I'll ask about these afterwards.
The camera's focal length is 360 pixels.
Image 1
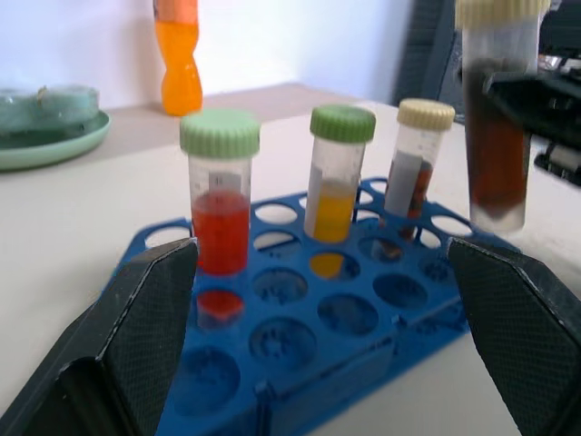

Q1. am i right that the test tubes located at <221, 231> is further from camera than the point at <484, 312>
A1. yep

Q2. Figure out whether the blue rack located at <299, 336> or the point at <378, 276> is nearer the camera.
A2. the blue rack located at <299, 336>

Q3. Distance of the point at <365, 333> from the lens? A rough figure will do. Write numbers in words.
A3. sixteen centimetres

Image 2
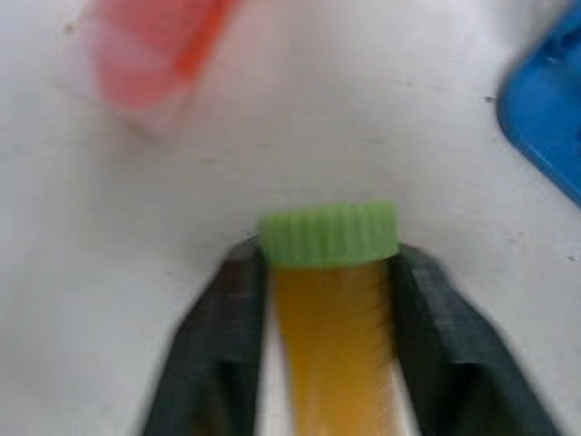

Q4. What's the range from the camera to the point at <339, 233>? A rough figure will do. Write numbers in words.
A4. eight centimetres

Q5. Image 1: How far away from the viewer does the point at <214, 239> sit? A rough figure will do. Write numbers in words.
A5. eighteen centimetres

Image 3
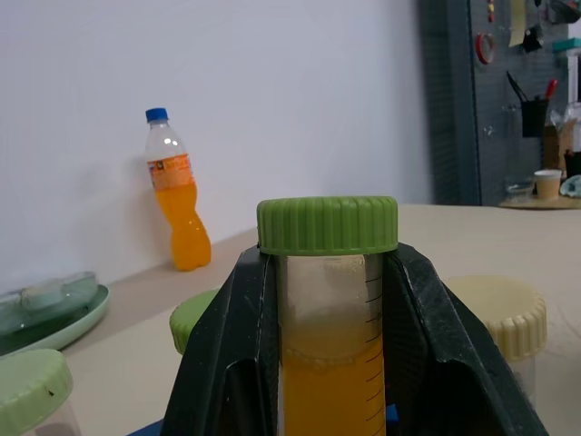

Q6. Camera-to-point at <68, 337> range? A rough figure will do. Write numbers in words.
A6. thirty-nine centimetres

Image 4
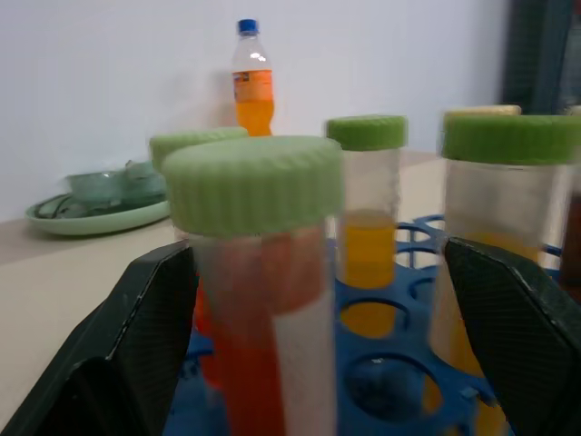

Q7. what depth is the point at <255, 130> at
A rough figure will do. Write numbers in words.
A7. fifty-seven centimetres

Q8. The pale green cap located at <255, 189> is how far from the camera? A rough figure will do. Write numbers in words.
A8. six centimetres

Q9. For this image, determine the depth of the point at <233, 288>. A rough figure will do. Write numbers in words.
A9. seven centimetres

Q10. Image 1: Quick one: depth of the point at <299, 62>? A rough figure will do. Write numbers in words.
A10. eighty-five centimetres

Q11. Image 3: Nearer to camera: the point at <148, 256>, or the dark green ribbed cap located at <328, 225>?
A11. the dark green ribbed cap located at <328, 225>

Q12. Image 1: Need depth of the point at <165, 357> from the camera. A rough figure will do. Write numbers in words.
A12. eight centimetres

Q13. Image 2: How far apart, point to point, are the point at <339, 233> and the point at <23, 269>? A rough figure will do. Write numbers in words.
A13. nine centimetres

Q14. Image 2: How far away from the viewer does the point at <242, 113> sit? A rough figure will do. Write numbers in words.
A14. ten centimetres

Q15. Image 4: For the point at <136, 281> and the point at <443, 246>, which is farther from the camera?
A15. the point at <443, 246>

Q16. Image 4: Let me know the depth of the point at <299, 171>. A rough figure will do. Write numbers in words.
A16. six centimetres

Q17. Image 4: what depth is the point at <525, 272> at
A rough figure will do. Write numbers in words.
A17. seven centimetres

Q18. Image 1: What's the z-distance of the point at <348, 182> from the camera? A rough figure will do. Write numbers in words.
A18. twenty-one centimetres

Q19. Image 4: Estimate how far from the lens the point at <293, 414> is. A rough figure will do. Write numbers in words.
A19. eight centimetres

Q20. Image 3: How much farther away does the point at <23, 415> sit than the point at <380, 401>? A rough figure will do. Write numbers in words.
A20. two centimetres

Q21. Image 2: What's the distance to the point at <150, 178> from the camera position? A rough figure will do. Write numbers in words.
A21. ten centimetres

